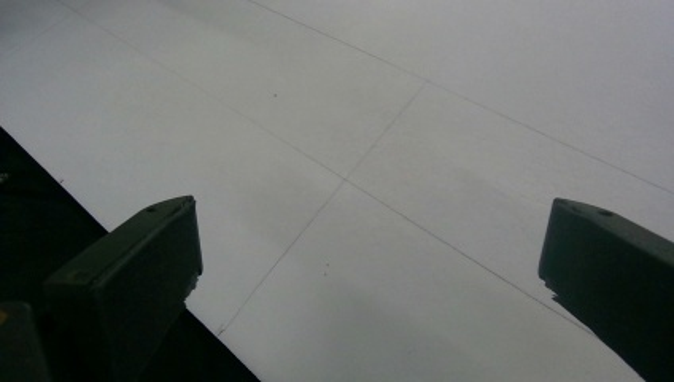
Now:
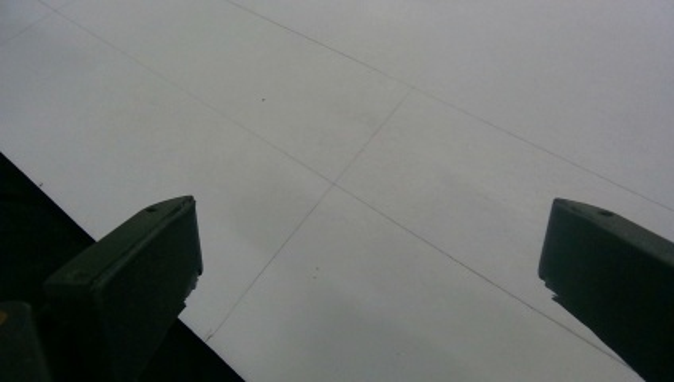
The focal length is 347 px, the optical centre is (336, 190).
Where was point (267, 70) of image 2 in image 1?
[279, 66]
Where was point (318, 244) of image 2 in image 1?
[329, 240]
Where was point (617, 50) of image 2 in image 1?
[646, 37]
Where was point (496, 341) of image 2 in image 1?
[511, 341]
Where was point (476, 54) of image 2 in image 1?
[493, 45]
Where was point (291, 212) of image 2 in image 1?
[303, 208]
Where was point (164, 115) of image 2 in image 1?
[178, 112]
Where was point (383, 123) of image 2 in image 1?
[396, 117]
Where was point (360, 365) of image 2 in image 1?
[370, 362]
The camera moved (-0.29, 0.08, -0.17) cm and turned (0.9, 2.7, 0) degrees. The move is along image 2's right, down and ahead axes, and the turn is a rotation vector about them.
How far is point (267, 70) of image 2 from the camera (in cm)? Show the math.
Same point in image 1: (279, 66)
Lens distortion: small
With the camera's turn undone = (279, 66) rotated by (-0.9, -2.7, 0) degrees = (262, 71)
Parallax in x = 262 - 267 = -5 px, too small to triangulate
Depth ≈ 25.6 cm
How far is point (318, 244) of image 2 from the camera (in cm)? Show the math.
Same point in image 1: (329, 240)
Lens distortion: small
With the camera's turn undone = (329, 240) rotated by (-0.9, -2.7, 0) degrees = (313, 246)
Parallax in x = 313 - 318 = -5 px, too small to triangulate
Depth ≈ 19.5 cm
